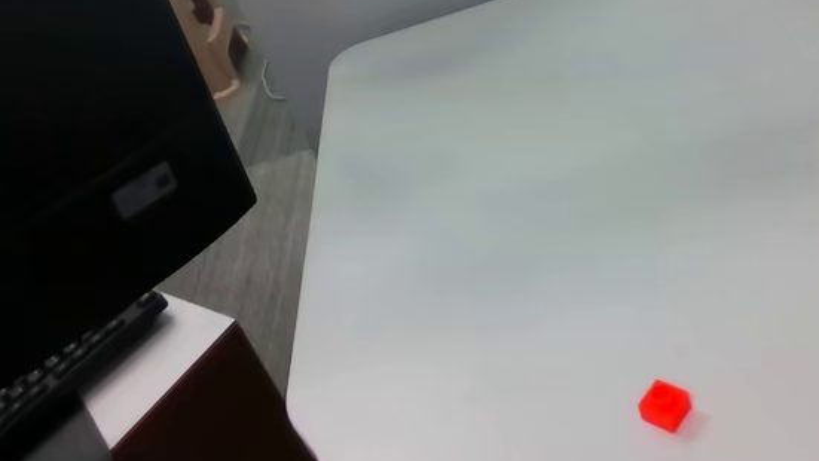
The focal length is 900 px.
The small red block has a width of 0.7 inches.
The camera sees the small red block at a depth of 14.6 inches.
